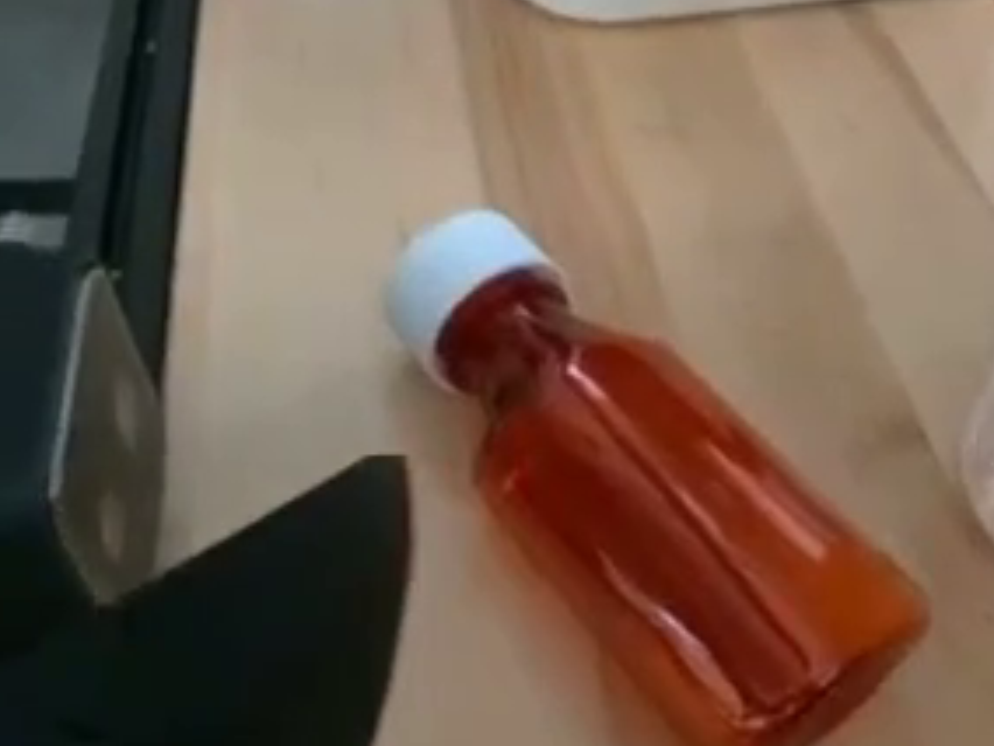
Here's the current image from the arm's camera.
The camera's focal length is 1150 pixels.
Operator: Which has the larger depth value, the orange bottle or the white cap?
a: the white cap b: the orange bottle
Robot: a
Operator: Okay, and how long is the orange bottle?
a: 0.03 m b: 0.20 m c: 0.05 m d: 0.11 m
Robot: d
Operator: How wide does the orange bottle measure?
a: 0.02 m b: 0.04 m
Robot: b
